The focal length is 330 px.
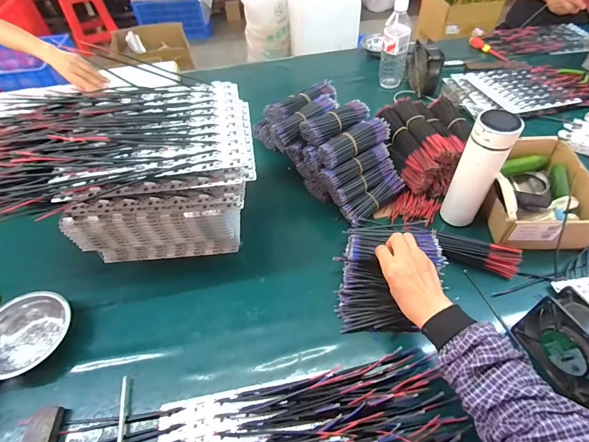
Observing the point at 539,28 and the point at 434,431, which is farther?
the point at 539,28

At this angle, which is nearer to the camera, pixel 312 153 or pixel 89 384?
pixel 89 384

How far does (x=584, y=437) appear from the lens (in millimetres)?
283

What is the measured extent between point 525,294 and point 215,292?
524 millimetres

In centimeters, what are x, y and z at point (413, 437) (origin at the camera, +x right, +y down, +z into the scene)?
(15.1, 27.2, 40.5)

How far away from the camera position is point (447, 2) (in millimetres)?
1890

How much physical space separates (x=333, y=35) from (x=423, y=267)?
1785 mm

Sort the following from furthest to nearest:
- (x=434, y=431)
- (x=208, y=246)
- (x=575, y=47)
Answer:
1. (x=575, y=47)
2. (x=208, y=246)
3. (x=434, y=431)

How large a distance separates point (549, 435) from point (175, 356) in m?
0.47

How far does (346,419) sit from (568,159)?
2.041 ft

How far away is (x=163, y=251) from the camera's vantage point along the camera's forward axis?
0.60 metres

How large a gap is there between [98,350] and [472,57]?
1247 millimetres

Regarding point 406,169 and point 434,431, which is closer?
point 434,431

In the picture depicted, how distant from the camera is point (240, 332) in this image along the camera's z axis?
0.53m

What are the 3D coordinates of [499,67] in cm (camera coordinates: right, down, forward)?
(59.6, -44.7, 91.7)

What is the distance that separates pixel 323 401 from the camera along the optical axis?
1.447 ft

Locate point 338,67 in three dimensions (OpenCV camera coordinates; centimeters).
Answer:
(14.4, -49.2, 103.5)

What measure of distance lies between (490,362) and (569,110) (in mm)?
811

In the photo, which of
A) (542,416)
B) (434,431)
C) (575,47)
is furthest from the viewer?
(575,47)

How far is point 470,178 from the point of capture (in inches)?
21.39

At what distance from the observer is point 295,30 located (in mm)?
1912

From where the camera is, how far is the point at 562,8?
1.09m

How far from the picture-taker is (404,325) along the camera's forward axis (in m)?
0.50
